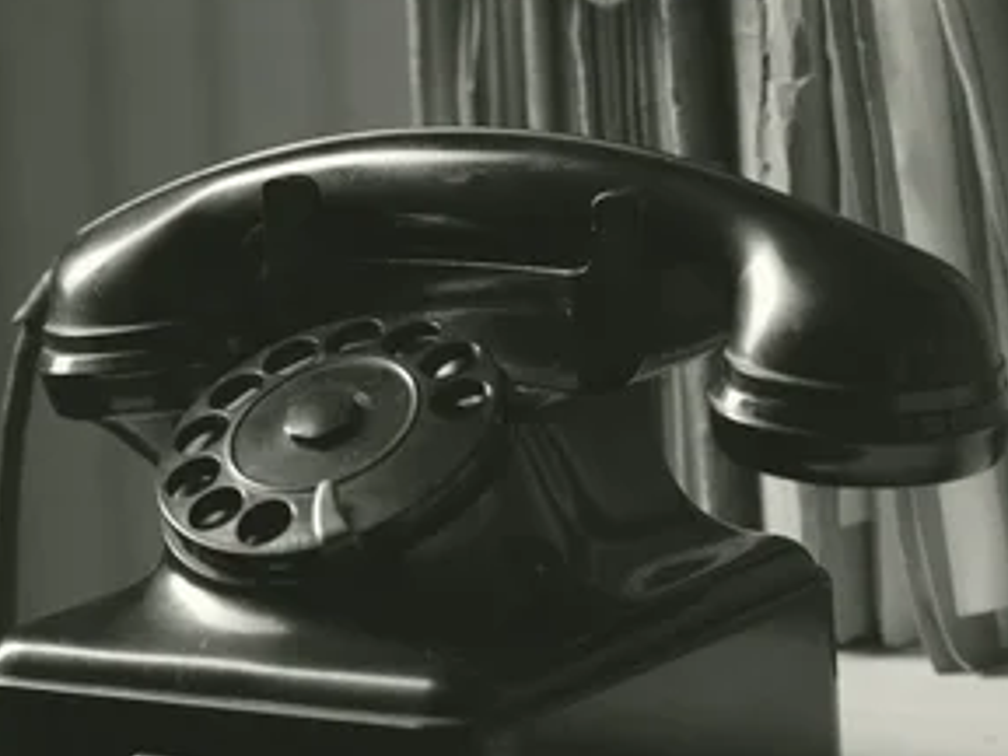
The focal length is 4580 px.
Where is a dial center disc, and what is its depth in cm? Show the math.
Location: (327, 421)
Endpoints: (236, 463), (411, 383)
Span in pixels = √((411 − 236)² + (463 − 383)²) = 192 px
Physical span ≈ 4.2 cm
Depth = focal length × physical span ÷ span in pixels = 4580 × 4.2 ÷ 192 = 100.2 cm
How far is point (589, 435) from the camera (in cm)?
102.8
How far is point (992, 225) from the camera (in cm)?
115.0
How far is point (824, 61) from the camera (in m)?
1.181
